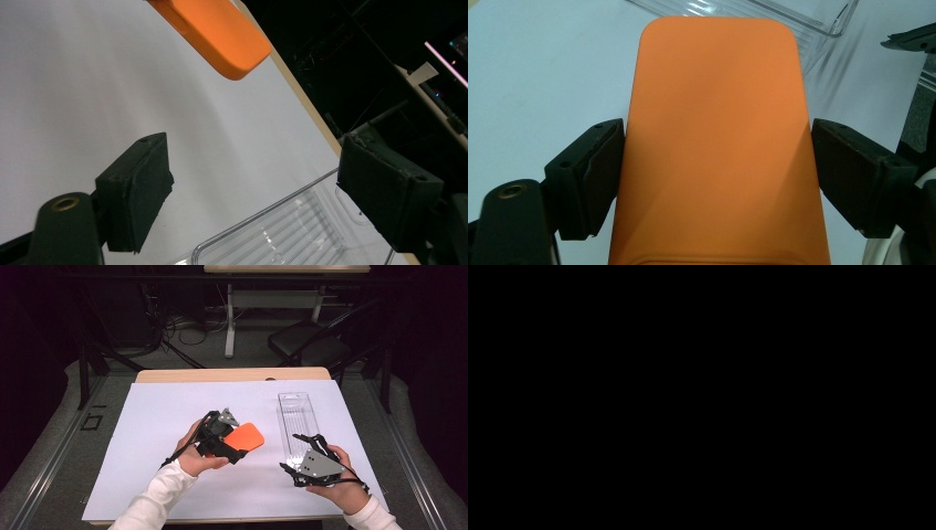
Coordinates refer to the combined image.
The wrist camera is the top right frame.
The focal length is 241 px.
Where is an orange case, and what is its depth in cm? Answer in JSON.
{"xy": [716, 144], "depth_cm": 8.6}
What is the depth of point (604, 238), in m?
0.207
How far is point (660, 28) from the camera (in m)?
0.105
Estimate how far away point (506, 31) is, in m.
0.278
